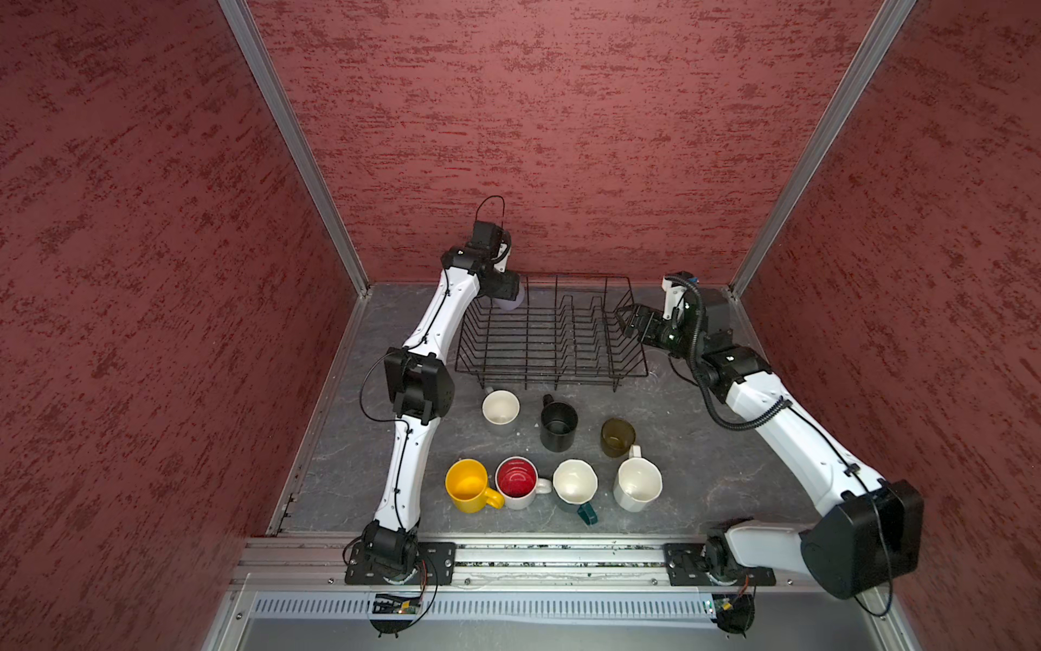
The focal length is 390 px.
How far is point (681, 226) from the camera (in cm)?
110.7
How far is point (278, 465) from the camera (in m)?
0.88
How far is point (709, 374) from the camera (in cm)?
57.1
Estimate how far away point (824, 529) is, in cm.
44.0
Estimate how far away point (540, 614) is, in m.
0.71
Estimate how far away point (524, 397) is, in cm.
99.2
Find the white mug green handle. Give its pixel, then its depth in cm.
(576, 481), 82.5 cm
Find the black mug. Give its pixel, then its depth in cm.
(558, 420), 91.3 cm
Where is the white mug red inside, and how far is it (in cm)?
(518, 479), 85.6 cm
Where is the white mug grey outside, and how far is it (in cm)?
(499, 406), 90.9 cm
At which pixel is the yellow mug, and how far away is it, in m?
(467, 480), 0.840 m
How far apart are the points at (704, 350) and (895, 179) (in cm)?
53.9
